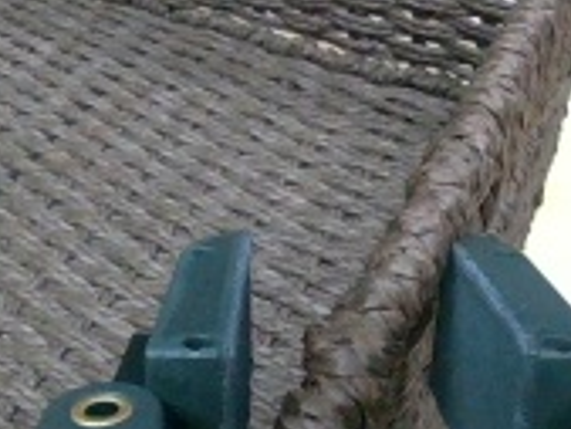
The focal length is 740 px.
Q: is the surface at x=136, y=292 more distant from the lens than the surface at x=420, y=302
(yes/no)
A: yes
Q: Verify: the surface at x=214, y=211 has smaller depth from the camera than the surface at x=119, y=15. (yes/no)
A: yes
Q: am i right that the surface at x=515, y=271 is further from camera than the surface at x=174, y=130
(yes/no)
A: no
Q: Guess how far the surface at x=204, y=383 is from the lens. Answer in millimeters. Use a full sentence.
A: The distance from the camera to the surface at x=204, y=383 is 70 millimeters.
